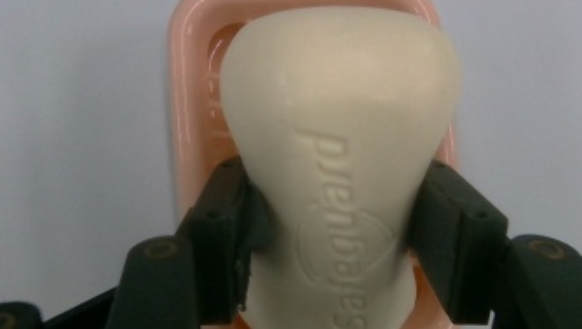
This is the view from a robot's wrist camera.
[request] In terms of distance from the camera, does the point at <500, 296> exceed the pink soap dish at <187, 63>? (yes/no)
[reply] no
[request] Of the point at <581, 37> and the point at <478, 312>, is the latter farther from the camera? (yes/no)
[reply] no
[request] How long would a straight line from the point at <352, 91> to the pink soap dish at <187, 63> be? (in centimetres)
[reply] 5.9 cm
